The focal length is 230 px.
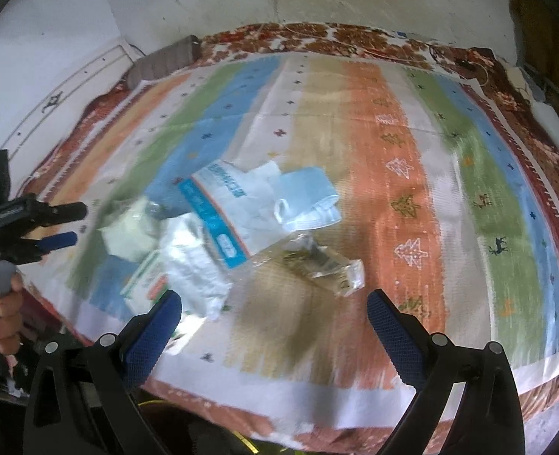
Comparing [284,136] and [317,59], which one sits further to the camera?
[317,59]

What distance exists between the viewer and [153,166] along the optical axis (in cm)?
37.9

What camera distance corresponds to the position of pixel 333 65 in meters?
0.551

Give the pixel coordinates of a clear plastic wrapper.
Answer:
(314, 261)

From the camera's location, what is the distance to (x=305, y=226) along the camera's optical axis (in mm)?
262

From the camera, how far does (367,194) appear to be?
0.926 ft

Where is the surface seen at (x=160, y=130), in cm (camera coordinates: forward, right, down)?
(46.0, -27.8, -22.7)

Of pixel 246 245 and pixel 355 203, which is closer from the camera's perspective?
pixel 246 245

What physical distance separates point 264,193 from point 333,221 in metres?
0.095

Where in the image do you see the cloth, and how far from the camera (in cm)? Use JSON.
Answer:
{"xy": [397, 148], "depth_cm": 32.4}

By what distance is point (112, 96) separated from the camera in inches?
29.61

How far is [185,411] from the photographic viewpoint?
19.6 centimetres

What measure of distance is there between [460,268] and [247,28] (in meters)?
1.195

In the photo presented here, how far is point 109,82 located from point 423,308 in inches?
60.72

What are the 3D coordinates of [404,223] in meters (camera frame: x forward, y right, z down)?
(0.252, 0.152, -0.004)

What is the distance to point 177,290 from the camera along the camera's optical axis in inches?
7.74

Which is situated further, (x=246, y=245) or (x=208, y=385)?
(x=246, y=245)

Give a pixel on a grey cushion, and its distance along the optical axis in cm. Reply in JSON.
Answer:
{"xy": [163, 64], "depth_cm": 77.6}

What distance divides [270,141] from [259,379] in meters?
0.334

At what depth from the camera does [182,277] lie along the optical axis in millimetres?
204
